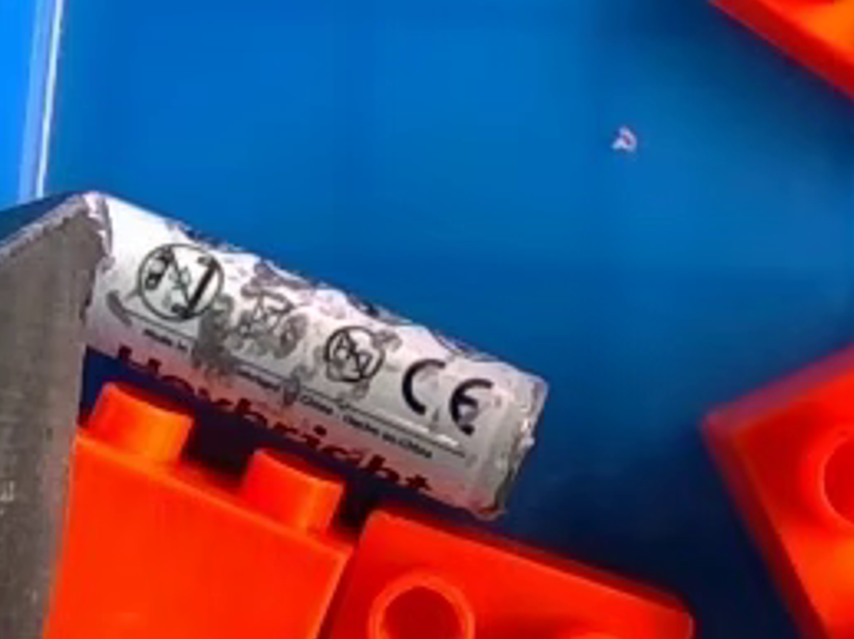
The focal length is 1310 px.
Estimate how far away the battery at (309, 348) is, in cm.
11.4
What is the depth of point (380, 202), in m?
0.13
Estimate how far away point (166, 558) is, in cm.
10.9
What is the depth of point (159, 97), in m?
0.13
